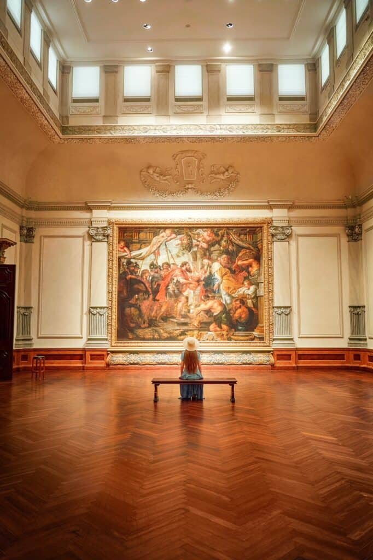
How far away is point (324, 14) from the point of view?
34.8 ft

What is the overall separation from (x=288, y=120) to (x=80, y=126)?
609 cm

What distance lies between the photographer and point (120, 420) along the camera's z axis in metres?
6.03

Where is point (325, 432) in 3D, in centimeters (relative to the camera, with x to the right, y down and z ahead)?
(179, 196, 536)

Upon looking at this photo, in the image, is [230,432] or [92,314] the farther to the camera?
[92,314]

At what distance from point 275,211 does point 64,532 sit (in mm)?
11953

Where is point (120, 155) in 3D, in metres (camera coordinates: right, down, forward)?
(-2.11, -3.97, 13.27)

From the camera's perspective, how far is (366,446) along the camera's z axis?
4.76 metres

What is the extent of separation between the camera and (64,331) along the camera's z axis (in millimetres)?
13164

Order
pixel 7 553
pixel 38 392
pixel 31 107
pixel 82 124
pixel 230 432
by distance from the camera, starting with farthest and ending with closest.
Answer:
pixel 82 124, pixel 31 107, pixel 38 392, pixel 230 432, pixel 7 553

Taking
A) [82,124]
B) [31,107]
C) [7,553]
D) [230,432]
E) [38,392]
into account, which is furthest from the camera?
[82,124]

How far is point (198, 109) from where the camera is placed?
12.2 m

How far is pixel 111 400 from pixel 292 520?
517 cm

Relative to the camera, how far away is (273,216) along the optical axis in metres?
13.5

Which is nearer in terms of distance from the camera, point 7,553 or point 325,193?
point 7,553

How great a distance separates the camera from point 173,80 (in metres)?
12.3

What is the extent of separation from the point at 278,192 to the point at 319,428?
943cm

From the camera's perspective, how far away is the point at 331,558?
2.51m

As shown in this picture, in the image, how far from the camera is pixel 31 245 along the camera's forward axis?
526 inches

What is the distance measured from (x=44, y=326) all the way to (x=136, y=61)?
849 centimetres

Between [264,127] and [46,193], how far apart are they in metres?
7.15

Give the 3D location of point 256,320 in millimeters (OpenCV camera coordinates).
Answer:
(2220, 1270, 13172)

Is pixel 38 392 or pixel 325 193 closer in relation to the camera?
pixel 38 392
